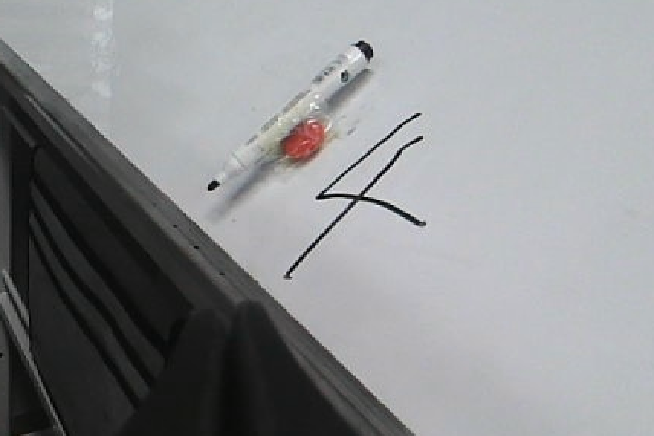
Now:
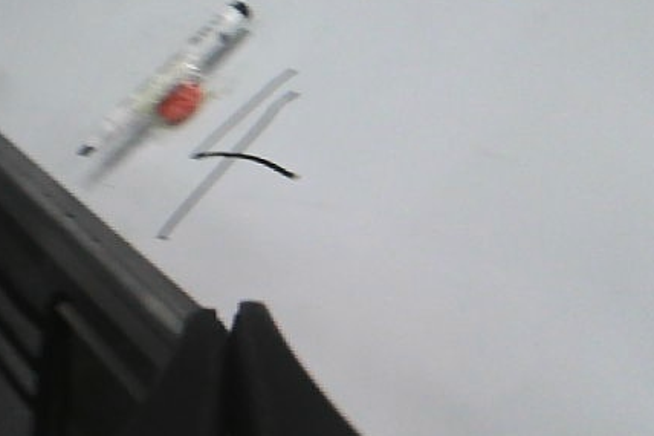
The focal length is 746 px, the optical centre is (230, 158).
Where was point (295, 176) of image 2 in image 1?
[423, 223]
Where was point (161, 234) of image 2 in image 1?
[285, 274]
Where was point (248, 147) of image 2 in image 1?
[374, 191]
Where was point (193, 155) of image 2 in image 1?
[317, 195]
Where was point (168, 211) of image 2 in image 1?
[292, 251]
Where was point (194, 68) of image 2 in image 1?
[316, 106]
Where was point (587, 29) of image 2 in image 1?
out of view
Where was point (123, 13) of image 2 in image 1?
[246, 48]
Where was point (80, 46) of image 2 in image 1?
[204, 81]
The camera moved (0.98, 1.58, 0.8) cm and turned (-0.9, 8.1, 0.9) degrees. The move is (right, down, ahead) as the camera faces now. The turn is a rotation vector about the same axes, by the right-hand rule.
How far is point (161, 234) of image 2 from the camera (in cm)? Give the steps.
In image 1: (285, 274)
Lens distortion: small
Corrected for the turn = (285, 274) rotated by (0.9, -8.1, -0.9) degrees = (181, 262)
Parallax in y = 262 − 234 = 28 px
Pixels from centre = 262 − 158 = 104 px
Depth = (focal length × move down − pixels from centre × move ahead) ÷ parallax = (746 × 1.58 − 104 × 0.8) ÷ 28 = (1178.68 − 83.2) ÷ 28 = 1095.48 ÷ 28 = 39.1 cm
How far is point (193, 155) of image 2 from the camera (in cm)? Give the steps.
In image 1: (317, 195)
Lens distortion: small
Corrected for the turn = (317, 195) rotated by (0.9, -8.1, -0.9) degrees = (212, 183)
Parallax in y = 183 − 155 = 28 px
Pixels from centre = 183 − 158 = 25 px
Depth = (focal length × move down − pixels from centre × move ahead) ÷ parallax = (746 × 1.58 − 25 × 0.8) ÷ 28 = (1178.68 − 20) ÷ 28 = 1158.68 ÷ 28 = 41.4 cm
